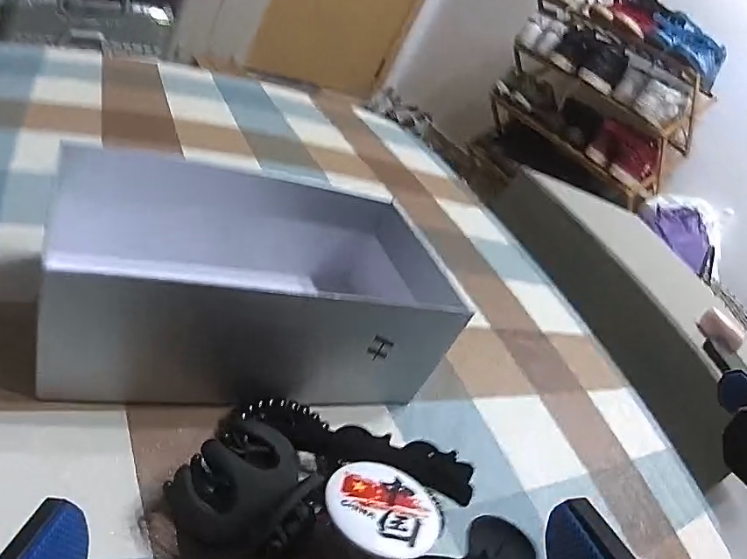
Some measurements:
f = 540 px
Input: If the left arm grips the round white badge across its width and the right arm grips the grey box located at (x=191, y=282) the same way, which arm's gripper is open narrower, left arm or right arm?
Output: left arm
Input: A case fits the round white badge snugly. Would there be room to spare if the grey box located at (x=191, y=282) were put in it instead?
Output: no
